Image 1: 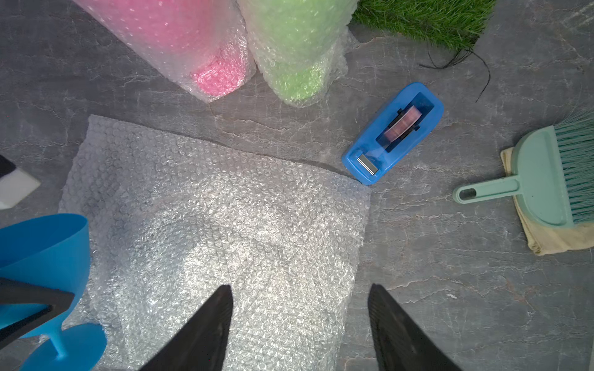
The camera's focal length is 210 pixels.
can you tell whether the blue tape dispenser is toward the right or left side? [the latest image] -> right
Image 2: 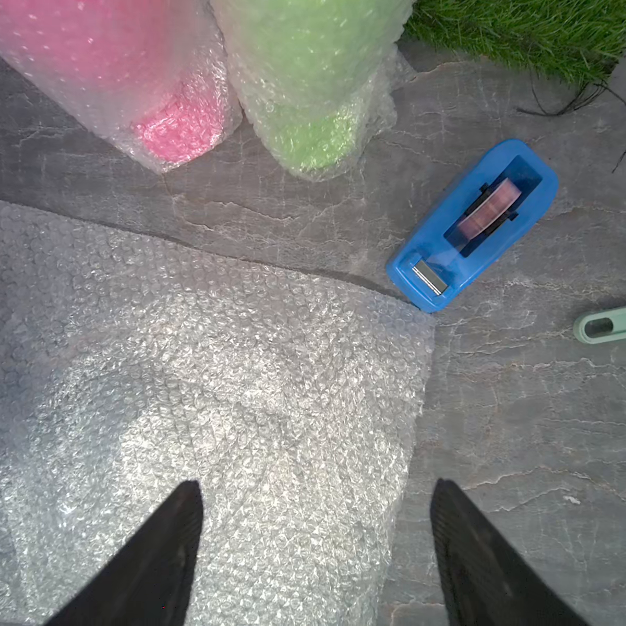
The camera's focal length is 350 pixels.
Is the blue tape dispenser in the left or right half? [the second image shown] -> right
